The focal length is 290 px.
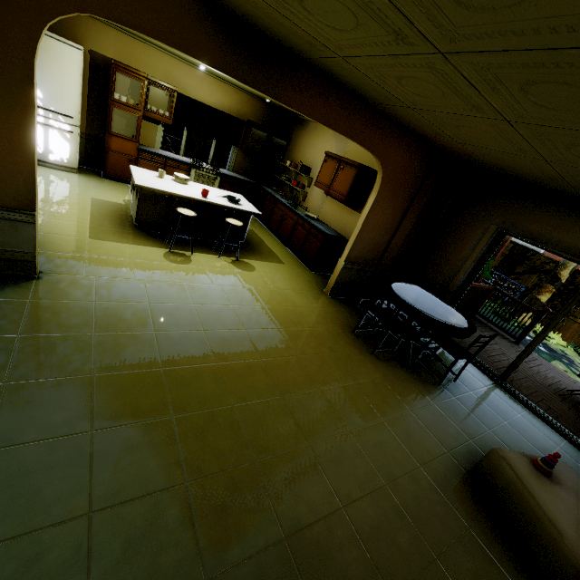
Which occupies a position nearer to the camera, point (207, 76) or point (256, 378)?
point (256, 378)

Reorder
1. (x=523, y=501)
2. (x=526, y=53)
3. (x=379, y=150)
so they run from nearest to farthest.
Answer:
(x=526, y=53) → (x=523, y=501) → (x=379, y=150)

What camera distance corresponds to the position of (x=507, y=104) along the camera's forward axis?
1987 mm

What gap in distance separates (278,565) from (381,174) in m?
4.50

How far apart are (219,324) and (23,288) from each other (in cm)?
188

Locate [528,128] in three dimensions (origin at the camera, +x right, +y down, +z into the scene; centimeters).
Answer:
(184, -125, 224)

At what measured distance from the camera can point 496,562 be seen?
214cm

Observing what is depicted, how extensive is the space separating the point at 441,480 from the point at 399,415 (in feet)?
2.21

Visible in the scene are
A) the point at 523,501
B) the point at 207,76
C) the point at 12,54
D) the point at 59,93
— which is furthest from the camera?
the point at 207,76

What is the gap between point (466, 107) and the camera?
234cm

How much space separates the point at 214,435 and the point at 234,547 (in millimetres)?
701

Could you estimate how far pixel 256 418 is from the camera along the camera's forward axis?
8.08ft

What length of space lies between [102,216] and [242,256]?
235 cm

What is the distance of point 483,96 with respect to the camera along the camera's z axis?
79.7 inches

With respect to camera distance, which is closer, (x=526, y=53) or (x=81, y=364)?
(x=526, y=53)

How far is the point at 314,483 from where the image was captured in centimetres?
215

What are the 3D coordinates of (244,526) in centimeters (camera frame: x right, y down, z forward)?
(-28, 144, 176)

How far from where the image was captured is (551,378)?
18.9ft

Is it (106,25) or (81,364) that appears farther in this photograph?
(106,25)

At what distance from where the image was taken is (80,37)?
554 centimetres

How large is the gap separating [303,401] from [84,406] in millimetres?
1778

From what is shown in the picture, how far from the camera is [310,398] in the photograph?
114 inches

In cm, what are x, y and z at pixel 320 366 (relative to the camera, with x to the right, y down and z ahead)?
(36, 90, 340)
